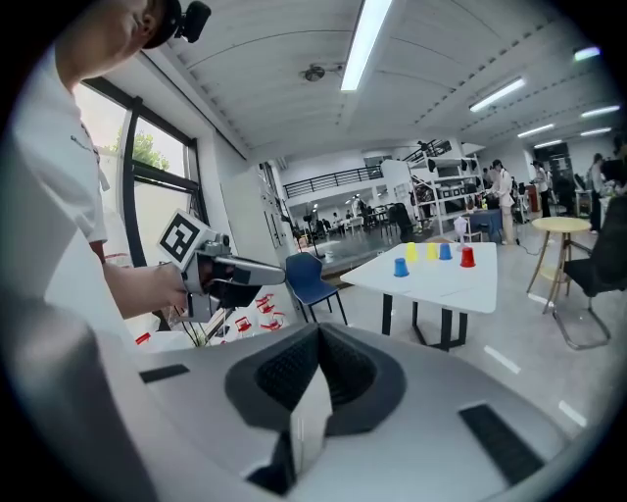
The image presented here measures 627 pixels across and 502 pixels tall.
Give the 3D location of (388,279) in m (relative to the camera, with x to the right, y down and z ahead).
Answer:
(0.319, 0.140, 0.632)

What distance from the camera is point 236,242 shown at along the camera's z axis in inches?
59.65

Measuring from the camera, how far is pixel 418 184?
2688mm

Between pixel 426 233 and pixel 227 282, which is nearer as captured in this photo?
pixel 227 282

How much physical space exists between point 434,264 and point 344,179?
19.654 ft

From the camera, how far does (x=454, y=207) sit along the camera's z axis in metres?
5.01

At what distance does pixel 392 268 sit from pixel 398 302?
1.11m

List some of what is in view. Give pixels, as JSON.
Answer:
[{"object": "red cup", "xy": [466, 258]}]

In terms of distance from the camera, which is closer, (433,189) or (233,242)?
(233,242)

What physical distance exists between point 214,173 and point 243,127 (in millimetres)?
1107

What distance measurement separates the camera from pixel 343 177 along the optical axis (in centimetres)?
579.1

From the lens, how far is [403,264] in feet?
2.01

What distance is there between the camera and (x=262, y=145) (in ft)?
8.05

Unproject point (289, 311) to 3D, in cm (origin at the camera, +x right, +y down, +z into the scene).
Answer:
(-33.4, 71.8, 162.1)

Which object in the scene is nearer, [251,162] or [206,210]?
[206,210]

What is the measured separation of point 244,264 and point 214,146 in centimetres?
201.0

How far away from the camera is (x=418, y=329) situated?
101.7 centimetres

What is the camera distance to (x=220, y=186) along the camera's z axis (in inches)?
55.28
